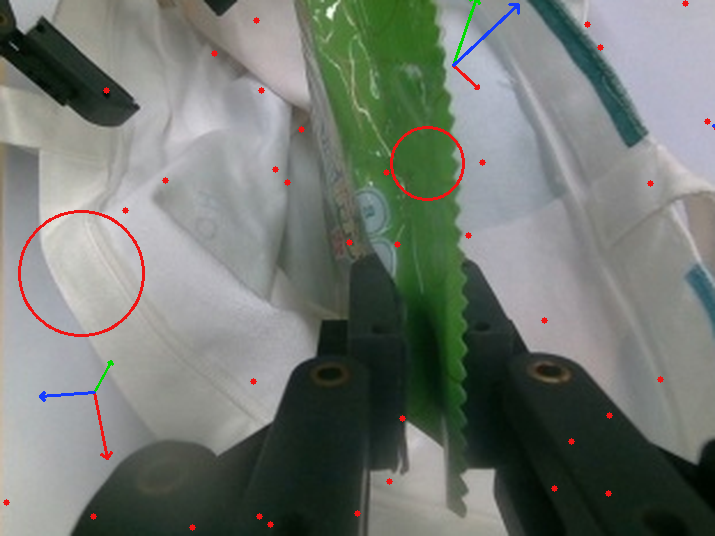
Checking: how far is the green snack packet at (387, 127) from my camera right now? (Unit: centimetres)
10.6

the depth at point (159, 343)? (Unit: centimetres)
16.5

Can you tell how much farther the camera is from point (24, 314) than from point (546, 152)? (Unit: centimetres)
6.2

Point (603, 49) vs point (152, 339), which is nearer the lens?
point (152, 339)

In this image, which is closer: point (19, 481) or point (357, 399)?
point (357, 399)

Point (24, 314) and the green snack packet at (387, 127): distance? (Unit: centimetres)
23.6

